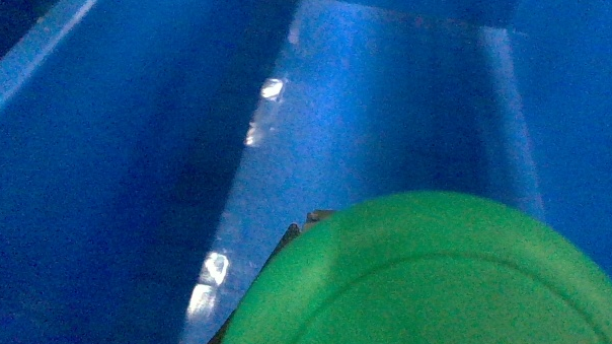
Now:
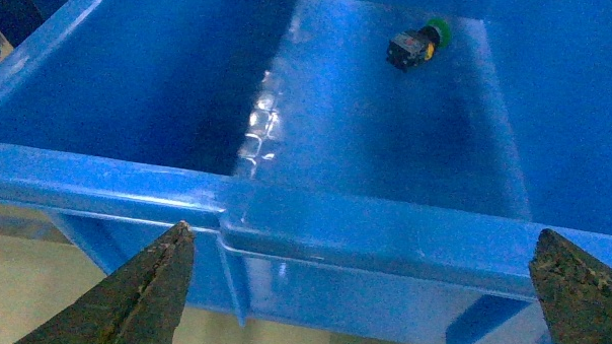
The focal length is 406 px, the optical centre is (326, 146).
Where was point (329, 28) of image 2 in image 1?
[332, 42]
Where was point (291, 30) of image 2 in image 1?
[289, 44]
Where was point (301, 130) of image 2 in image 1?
[295, 173]
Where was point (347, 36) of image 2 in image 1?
[351, 50]
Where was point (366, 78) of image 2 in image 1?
[371, 105]
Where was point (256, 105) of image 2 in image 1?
[245, 141]
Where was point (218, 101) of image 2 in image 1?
[204, 137]
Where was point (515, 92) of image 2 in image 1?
[541, 127]
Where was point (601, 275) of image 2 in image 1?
on the gripper
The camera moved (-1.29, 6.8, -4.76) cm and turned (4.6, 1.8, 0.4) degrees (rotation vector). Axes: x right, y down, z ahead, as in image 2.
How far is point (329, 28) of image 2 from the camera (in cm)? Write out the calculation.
Same point in image 1: (332, 42)
Lens distortion: small
Corrected for the turn = (332, 42) rotated by (-4.6, -1.8, -0.4) degrees = (319, 76)
Disparity in y = 76 - 28 = 48 px
Pixels from centre = 76 - 146 = -70 px
Depth = (focal length * move down - pixels from centre * move ahead) / disparity = (406 * 6.8 - (-70) * (-4.76)) / 48 = (2760.8 - 333.2) / 48 = 2427.6 / 48 = 50.6 cm
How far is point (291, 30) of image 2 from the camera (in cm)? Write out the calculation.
Same point in image 1: (289, 44)
Lens distortion: small
Corrected for the turn = (289, 44) rotated by (-4.6, -1.8, -0.4) degrees = (276, 78)
Disparity in y = 78 - 30 = 48 px
Pixels from centre = 78 - 146 = -68 px
Depth = (focal length * move down - pixels from centre * move ahead) / disparity = (406 * 6.8 - (-68) * (-4.76)) / 48 = (2760.8 - 323.68) / 48 = 2437.12 / 48 = 50.8 cm
